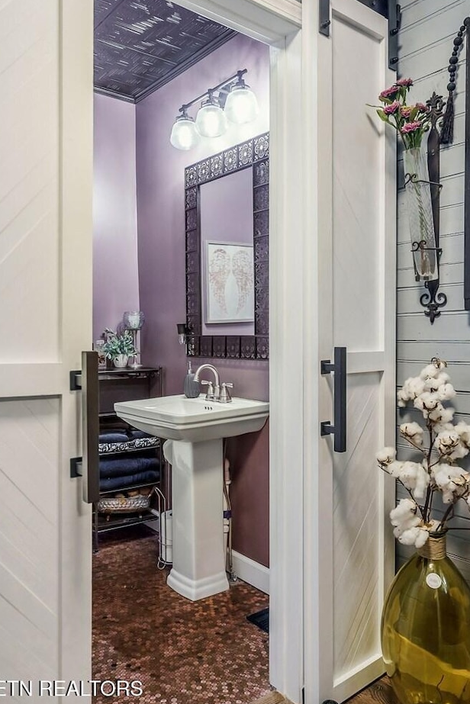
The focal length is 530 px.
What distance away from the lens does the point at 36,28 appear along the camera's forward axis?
109 cm

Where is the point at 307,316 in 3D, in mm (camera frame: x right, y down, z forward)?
(222, -109, 1613)

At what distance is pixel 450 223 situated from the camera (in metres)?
1.69

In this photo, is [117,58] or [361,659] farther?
[117,58]

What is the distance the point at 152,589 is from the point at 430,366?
5.59ft

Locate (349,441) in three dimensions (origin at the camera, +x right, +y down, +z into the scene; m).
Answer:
(0.37, 0.29, 1.71)

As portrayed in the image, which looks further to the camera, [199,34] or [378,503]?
[199,34]

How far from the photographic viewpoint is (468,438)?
1.55 metres

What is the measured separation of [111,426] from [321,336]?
6.13 ft

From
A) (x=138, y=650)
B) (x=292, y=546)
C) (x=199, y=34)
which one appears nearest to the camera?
(x=292, y=546)

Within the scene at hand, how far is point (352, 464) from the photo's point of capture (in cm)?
173

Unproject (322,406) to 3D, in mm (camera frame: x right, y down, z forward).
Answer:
(266, 165, 1606)

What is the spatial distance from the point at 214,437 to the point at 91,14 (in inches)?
62.0

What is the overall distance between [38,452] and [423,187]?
54.3 inches

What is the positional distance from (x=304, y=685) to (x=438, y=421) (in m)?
0.91

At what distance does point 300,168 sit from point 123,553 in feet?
7.47

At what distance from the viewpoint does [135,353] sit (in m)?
3.23

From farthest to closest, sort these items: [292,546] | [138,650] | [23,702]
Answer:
[138,650], [292,546], [23,702]

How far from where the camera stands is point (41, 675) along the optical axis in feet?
3.63

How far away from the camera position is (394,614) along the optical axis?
161 centimetres

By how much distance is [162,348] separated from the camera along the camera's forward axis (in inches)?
127

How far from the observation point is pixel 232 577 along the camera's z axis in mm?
2606
